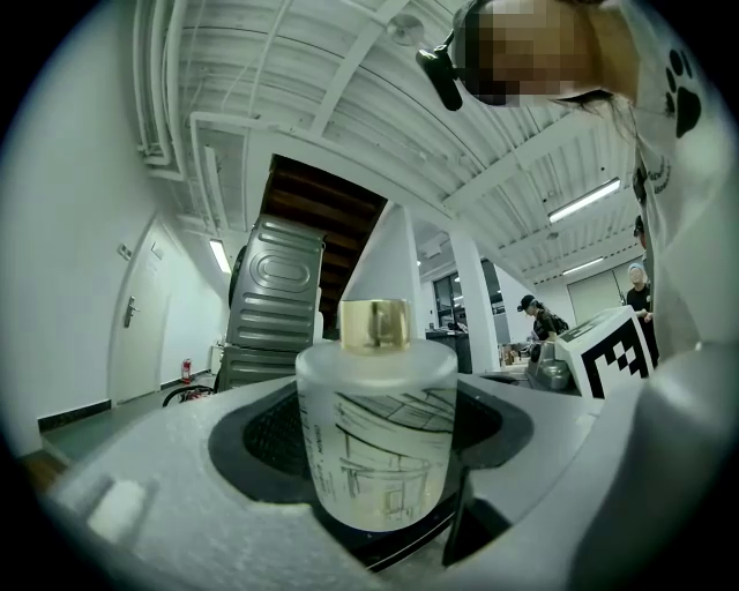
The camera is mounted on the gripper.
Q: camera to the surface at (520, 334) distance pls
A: 453.9 cm.
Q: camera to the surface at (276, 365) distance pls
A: 79.7 cm.
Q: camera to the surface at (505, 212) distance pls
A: 204.7 cm.
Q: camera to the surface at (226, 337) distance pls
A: 69.6 cm.
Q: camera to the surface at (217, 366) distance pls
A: 329.2 cm.
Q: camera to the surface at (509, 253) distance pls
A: 297.4 cm.
